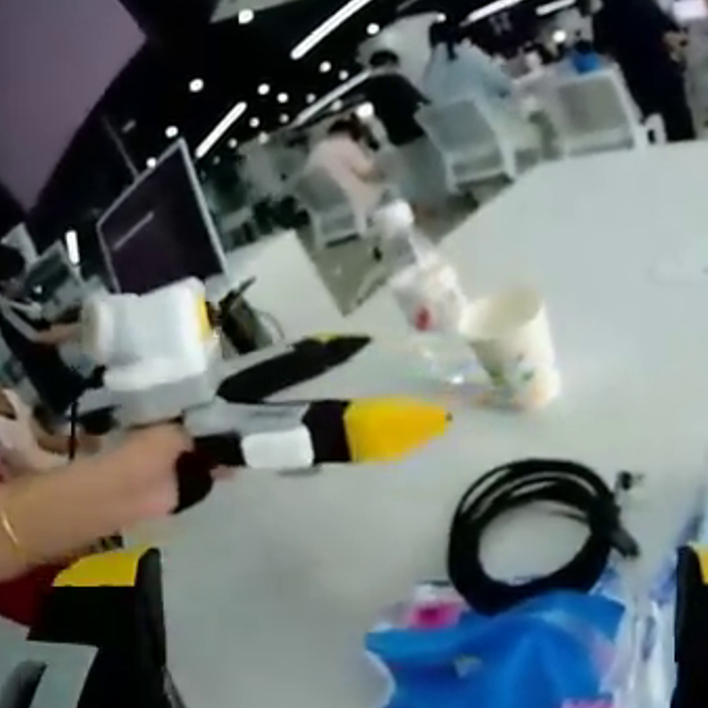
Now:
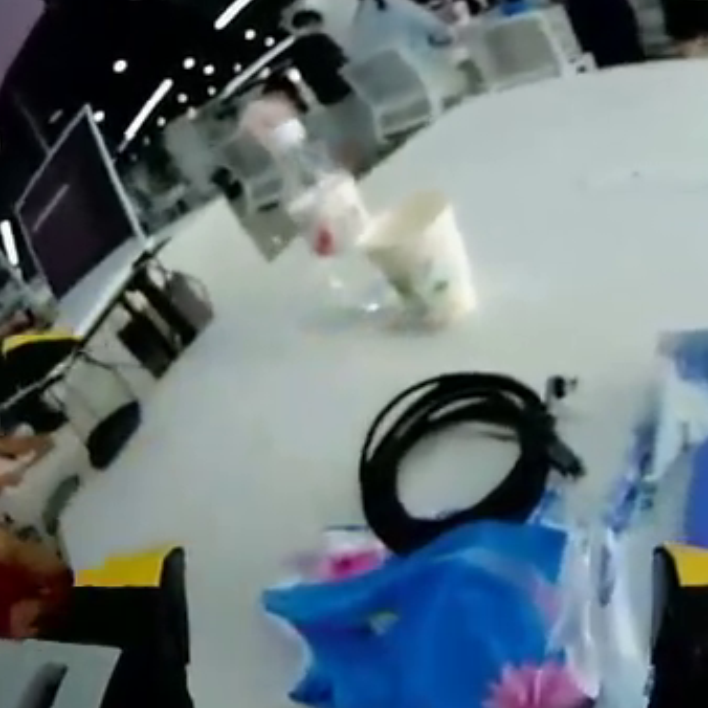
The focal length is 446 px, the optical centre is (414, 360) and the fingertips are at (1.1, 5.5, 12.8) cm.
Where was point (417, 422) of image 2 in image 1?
[500, 496]
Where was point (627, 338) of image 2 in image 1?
[684, 435]
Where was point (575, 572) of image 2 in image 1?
[628, 635]
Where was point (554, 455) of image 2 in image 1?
[616, 539]
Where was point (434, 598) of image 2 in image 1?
[514, 649]
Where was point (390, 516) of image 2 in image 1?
[472, 576]
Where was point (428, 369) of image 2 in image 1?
[513, 451]
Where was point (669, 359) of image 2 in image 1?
out of view
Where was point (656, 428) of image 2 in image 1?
[702, 522]
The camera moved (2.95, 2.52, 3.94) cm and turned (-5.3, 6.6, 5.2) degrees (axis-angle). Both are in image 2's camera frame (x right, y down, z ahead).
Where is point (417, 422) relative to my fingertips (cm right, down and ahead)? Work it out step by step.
In image 1: (500, 496)
Lens distortion: too large to triangulate
Depth by eye ≈ 25.0 cm
Right of the camera = (x − centre x) × depth / focal length = (417 − 414) × 25.0 / 446 = 0.2 cm
Down from the camera = (y − centre y) × depth / focal length = (422 − 360) × 25.0 / 446 = 3.5 cm
From the fingertips = (right, down, depth) − fingertips = (0.2, 3.5, 25.0) − (1.1, 5.5, 12.8) = (-0.9, -2.0, 12.2) cm
Would closing now pinch that exact spot? no
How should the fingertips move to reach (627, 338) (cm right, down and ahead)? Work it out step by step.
In image 1: (684, 435)
Lens distortion: too large to triangulate
Depth by eye ≈ 23.5 cm
Right of the camera ≈ 12.2 cm
Down from the camera ≈ -1.3 cm
From the fingertips = (right, down, depth) − fingertips = (12.2, -1.3, 23.5) − (1.1, 5.5, 12.8) = (11.1, -6.8, 10.7) cm
Would closing now pinch that exact spot? no
